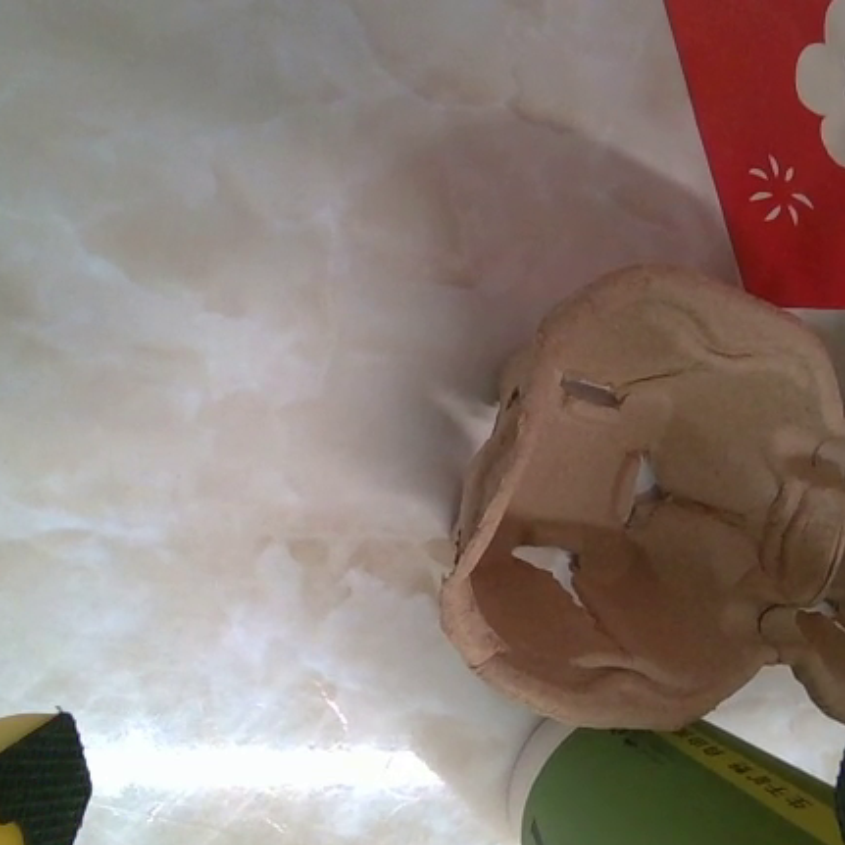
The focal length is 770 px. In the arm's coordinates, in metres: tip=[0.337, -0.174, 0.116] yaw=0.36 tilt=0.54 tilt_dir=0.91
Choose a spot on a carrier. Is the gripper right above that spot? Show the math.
Carrier: at (724, 530)
Going straight down, the gripper lands at: (267, 551)
Gap right in the picture ~ 0.118 m
Gap up in the picture ~ -0.001 m
Picture right, in the arm's axes = (cos(yaw), sin(yaw)) = (cos(0.36), sin(0.36)) = (0.936, 0.352)
Picture up, in the arm's axes = (-sin(yaw), cos(yaw)) = (-0.352, 0.936)
Move = gap right * picture right + gap up * picture up = 0.118 * (0.936, 0.352) + (-0.001) * (-0.352, 0.936) = (0.111, 0.041) m
New position = tip + move = (0.337, -0.174) + (0.111, 0.041) = (0.448, -0.133) m
Distance to move = sqrt(0.111**2 + 0.041**2) = 0.118 m
Lined up (within 0.02 m)? 0.118 >= 0.02, so no
